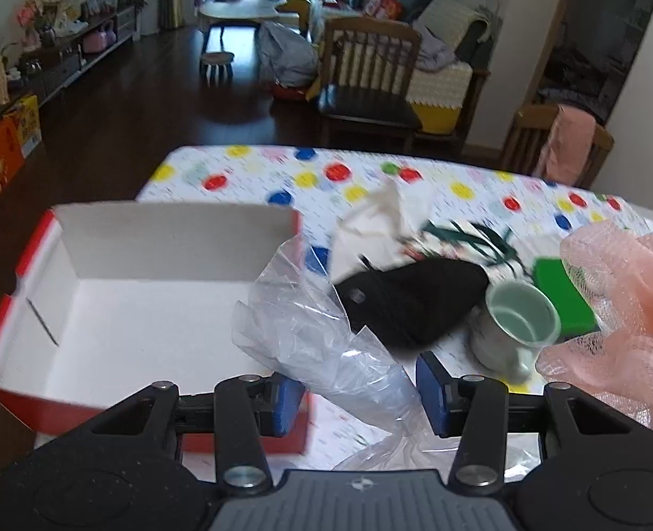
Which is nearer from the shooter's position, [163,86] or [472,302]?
[472,302]

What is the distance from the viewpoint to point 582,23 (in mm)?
2772

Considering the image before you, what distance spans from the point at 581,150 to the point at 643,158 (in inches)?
8.69

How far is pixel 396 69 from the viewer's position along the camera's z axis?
170.4 centimetres

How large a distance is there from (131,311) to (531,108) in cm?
113.9

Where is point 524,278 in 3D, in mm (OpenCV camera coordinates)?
(276, 18, 508)

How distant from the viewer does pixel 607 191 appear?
3.641 ft

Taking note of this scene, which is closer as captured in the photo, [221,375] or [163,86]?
[221,375]

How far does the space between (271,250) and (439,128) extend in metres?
1.87

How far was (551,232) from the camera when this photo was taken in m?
0.60

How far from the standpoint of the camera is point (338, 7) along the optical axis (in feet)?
10.93

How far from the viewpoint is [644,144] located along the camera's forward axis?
2.997 ft

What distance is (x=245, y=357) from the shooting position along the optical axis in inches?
15.26

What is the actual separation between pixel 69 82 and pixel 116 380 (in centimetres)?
300.7

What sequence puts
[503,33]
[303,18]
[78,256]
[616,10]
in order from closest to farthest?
[78,256]
[503,33]
[616,10]
[303,18]

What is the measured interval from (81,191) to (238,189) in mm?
1531

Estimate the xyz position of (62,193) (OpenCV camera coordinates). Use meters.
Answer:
(-1.301, -0.345, 1.615)

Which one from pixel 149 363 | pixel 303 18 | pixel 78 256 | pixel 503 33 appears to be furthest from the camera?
pixel 303 18

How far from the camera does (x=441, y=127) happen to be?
6.602ft

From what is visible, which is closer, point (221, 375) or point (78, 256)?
point (221, 375)

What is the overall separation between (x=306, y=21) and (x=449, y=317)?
4.30 meters

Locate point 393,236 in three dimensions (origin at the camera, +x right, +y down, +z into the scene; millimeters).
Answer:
(91, -39, 536)

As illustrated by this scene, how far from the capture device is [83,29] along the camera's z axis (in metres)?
2.34
